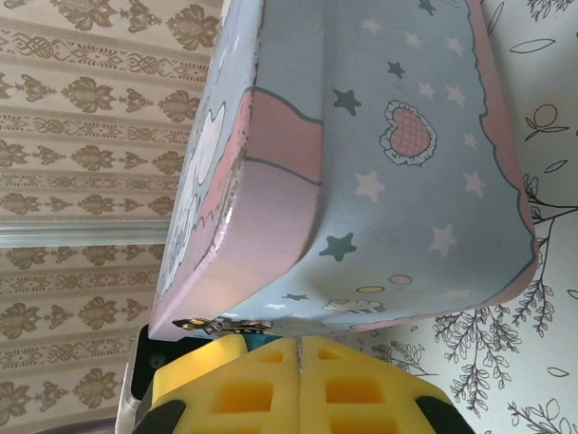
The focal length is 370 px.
What is the distance between the camera and the surface at [463, 402]? Use metres. Just the number.
=> 0.136
What is the depth value of the surface at [304, 9]? Use metres. Just the number.
=> 0.075
farther from camera: the surface at [433, 347] or the surface at [94, 158]?
=> surface at [94, 158]
Depth reading at the surface at [370, 364]? Use metres. Just the number.
=> 0.075
Distance of the surface at [458, 340] from the lens? Use metres. Just the number.
=> 0.138
What's the camera depth reading for the surface at [186, 299]? Use metres. Just the number.
=> 0.095
